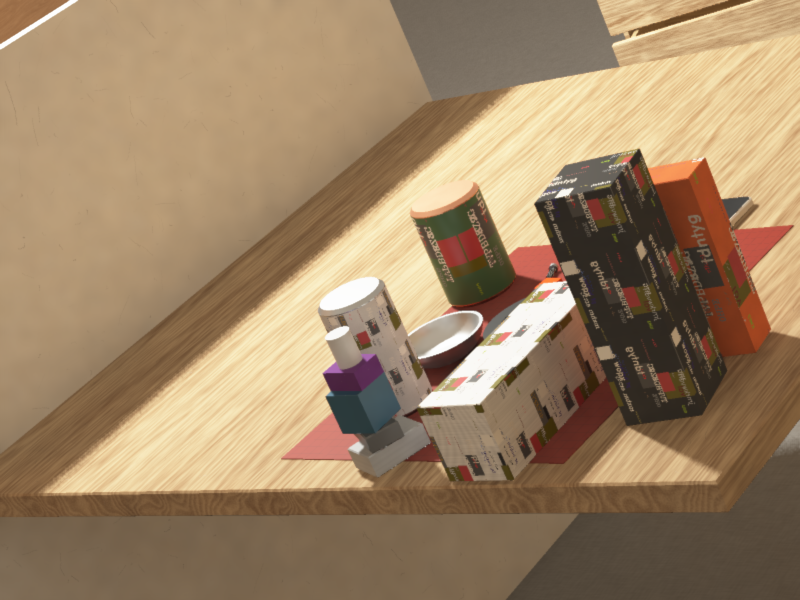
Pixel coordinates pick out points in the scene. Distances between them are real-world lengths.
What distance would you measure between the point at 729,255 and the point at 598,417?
6.82 inches

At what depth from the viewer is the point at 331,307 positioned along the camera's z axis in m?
1.87

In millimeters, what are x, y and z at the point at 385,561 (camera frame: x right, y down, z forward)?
(-19, 339, 2701)

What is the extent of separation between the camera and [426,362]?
6.405ft

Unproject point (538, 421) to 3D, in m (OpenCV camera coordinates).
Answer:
(0.115, 0.101, 1.730)

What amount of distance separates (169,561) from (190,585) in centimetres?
4.4

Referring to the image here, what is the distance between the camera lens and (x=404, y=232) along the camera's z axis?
93.57 inches

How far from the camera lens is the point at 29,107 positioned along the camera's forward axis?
91.43 inches

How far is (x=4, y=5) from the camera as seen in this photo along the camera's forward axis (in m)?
5.68

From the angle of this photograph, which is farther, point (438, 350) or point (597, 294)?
point (438, 350)

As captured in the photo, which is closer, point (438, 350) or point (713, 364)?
point (713, 364)

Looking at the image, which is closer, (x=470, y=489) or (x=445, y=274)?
(x=470, y=489)

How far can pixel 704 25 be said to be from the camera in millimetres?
3362

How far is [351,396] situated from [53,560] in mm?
646

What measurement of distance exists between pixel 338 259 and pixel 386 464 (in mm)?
607

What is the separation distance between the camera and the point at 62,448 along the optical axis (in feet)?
7.20

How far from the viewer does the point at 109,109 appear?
2.41m
